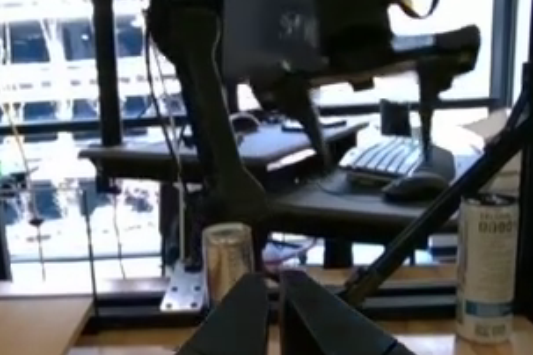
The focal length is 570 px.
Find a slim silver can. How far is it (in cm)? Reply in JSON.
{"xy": [229, 245], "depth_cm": 64.5}
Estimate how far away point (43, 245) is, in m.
3.116
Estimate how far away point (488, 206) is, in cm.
58.1
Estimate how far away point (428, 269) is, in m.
0.787
